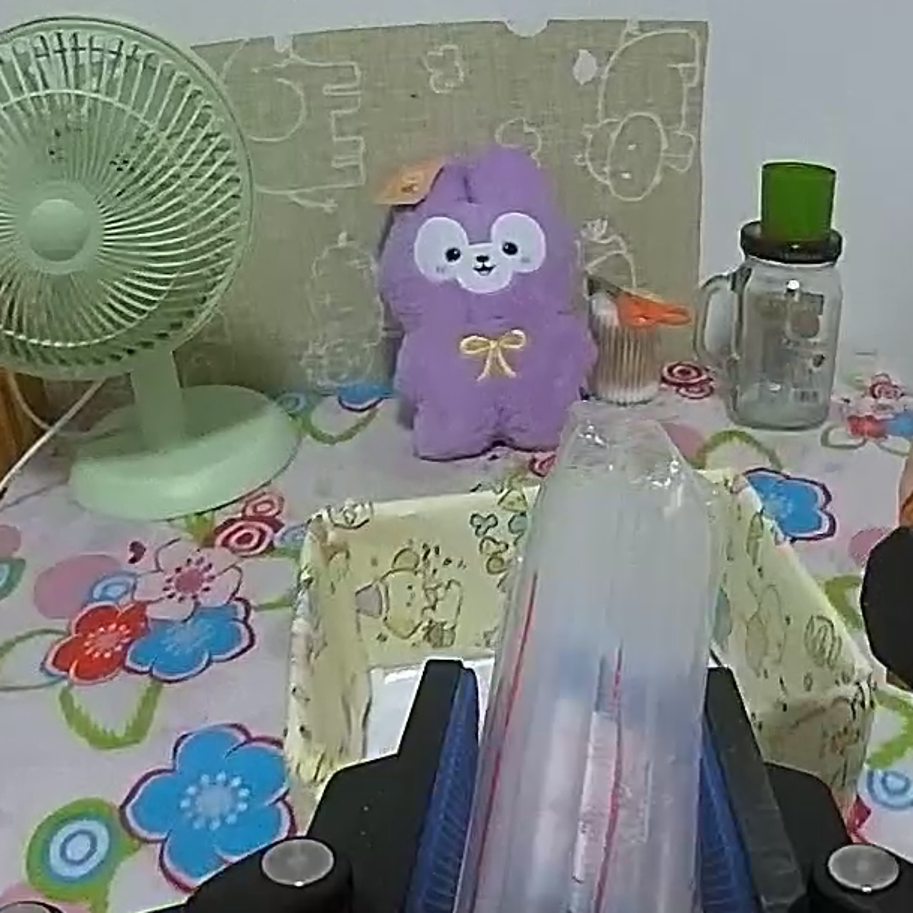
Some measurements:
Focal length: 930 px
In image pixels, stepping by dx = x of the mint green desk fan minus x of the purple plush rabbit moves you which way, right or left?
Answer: Left.
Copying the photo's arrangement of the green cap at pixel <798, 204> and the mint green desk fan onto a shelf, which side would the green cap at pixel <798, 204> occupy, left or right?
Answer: Right.
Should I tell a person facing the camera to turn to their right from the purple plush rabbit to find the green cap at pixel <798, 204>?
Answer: No.
